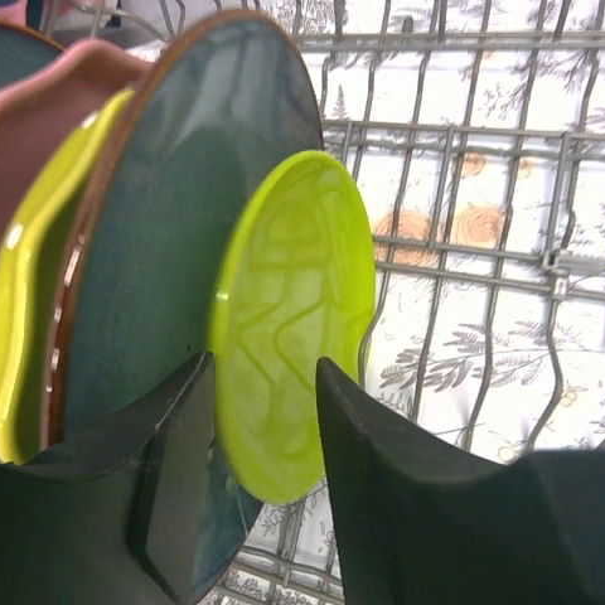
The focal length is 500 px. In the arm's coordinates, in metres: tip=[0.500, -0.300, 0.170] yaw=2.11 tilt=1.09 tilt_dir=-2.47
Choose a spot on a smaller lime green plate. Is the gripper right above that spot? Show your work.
Smaller lime green plate: pixel (294, 301)
Spot straight below the gripper: (298, 376)
Offset right in the image ≈ 0.000 m
Offset up in the image ≈ 0.029 m
Image right, in the arm's axes = (cos(yaw), sin(yaw)) = (cos(2.11), sin(2.11)) = (-0.513, 0.858)
Image up, in the arm's axes = (-sin(yaw), cos(yaw)) = (-0.858, -0.513)
Move = offset right × image right + offset up × image up = 0.000 × (-0.513, 0.858) + 0.029 × (-0.858, -0.513) = (-0.025, -0.015) m
Goal = tip + move = (0.500, -0.300) + (-0.025, -0.015) = (0.475, -0.315) m
Length of the move = √((-0.025)² + (-0.015)²) = 0.029 m
Lined up (within 0.02 m)? 0.029 ≥ 0.02, so no
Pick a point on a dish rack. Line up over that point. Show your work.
Dish rack: pixel (417, 32)
Spot straight below the gripper: (298, 376)
Offset right in the image ≈ 0.062 m
Offset up in the image ≈ 0.210 m
Image right, in the arm's axes = (cos(yaw), sin(yaw)) = (cos(2.11), sin(2.11)) = (-0.513, 0.858)
Image up, in the arm's axes = (-sin(yaw), cos(yaw)) = (-0.858, -0.513)
Move = offset right × image right + offset up × image up = 0.062 × (-0.513, 0.858) + 0.210 × (-0.858, -0.513) = (-0.212, -0.055) m
Goal = tip + move = (0.500, -0.300) + (-0.212, -0.055) = (0.288, -0.355) m
Length of the move = √((-0.212)² + (-0.055)²) = 0.219 m
Lined up already (within 0.02 m)? 0.219 ≥ 0.02, so no
